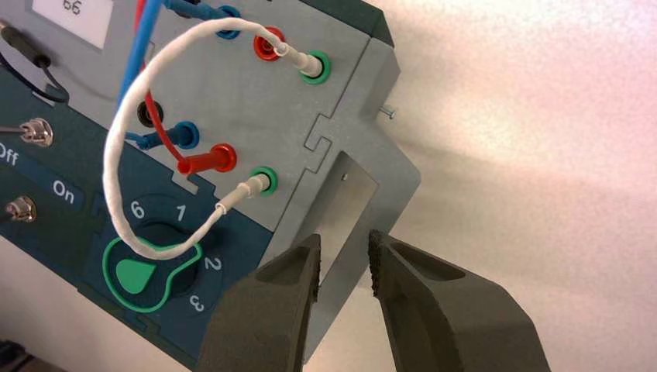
Estimate the camera's range to the bottom switch at pixel x=18, y=210.
About 0.196 meters.
Check whether the distance from the camera to the spot at x=379, y=156 exceeds 0.06 meters.
Yes.
Find the real distance, not the image one, between the spot at x=634, y=110 and the spot at x=271, y=68.
About 0.192 meters.
